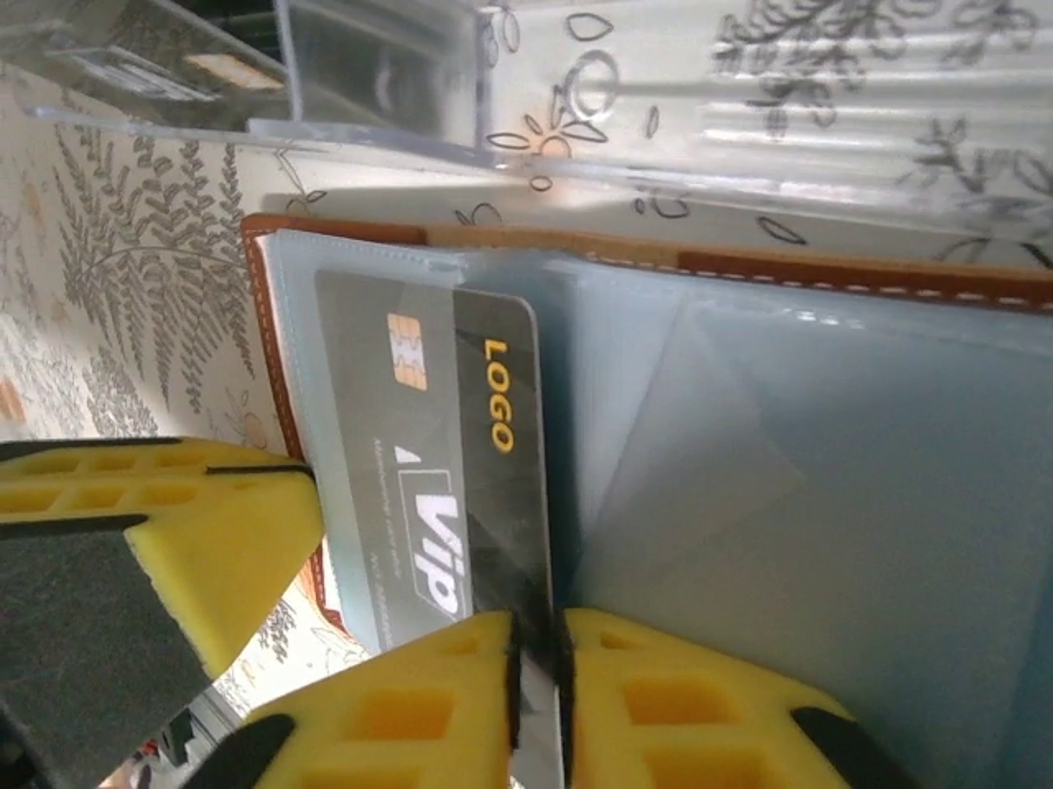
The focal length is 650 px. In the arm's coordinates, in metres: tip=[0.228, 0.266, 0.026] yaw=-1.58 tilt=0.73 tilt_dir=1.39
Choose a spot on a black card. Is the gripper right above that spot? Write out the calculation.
Black card: at (502, 477)
Going straight down, the gripper lands at: (539, 638)
Error right in the image ≈ -0.006 m
Error up in the image ≈ 0.024 m
Image right, in the arm's axes = (cos(yaw), sin(yaw)) = (cos(-1.58), sin(-1.58)) = (-0.009, -1.000)
Image up, in the arm's axes = (-sin(yaw), cos(yaw)) = (1.000, -0.009)
Move = error right × image right + error up × image up = -0.006 × (-0.009, -1.000) + 0.024 × (1.000, -0.009) = (0.024, 0.006) m
Goal = tip + move = (0.228, 0.266) + (0.024, 0.006) = (0.252, 0.272) m
Length of the move = √(0.024² + 0.006²) = 0.025 m
Lined up (within 0.02 m)? 0.025 ≥ 0.02, so no
